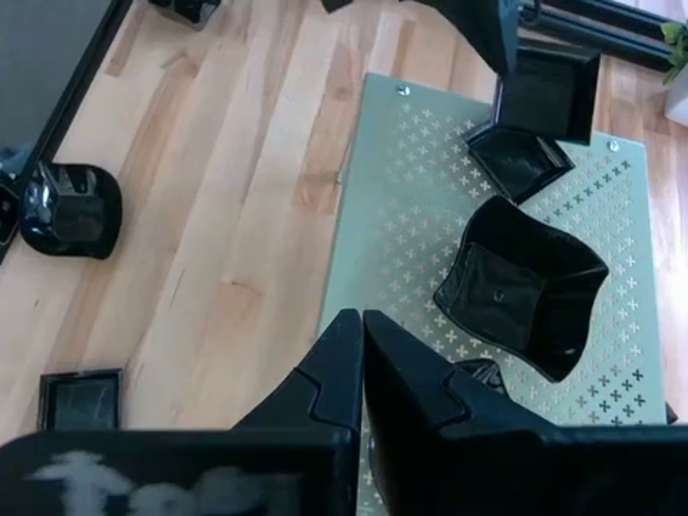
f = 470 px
Is the larger scalloped plate at pixel (518, 304) too wide for fingers limited to a 4 centimetres opening?
A) Yes
B) No
Answer: A) Yes
Picture the camera frozen in place: which way must the larger scalloped plate at pixel (518, 304) move to reach the horizontal centre of the image?
A) left
B) right
Answer: A) left
Toward the larger scalloped plate at pixel (518, 304), does the small square plate at pixel (545, 88) need to move up or down in the image?
A) down
B) up
Answer: A) down
